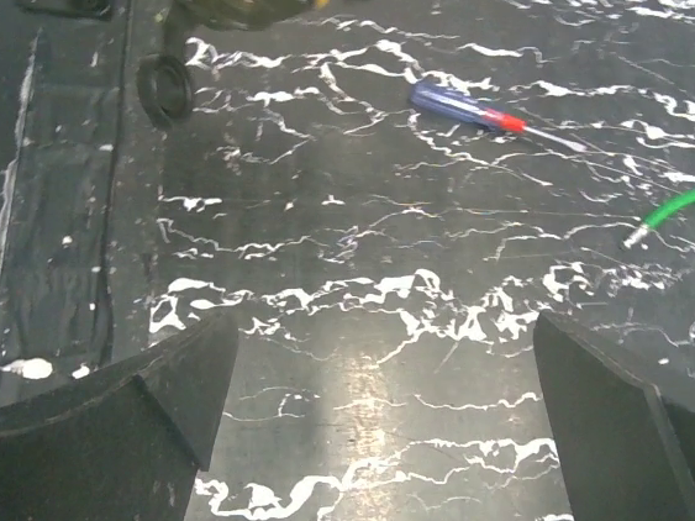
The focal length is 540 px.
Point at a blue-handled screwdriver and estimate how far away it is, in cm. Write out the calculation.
Location: (432, 98)
Endpoints: (413, 91), (570, 143)
Span in the image = √((570 - 413)² + (143 - 91)²) = 165 px
Physical span ≈ 14.9 cm
Depth = focal length × physical span / span in the image = 540 × 14.9 / 165 = 48.8 cm
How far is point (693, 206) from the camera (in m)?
0.51
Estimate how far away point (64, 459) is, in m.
0.07
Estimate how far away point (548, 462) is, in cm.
41.0
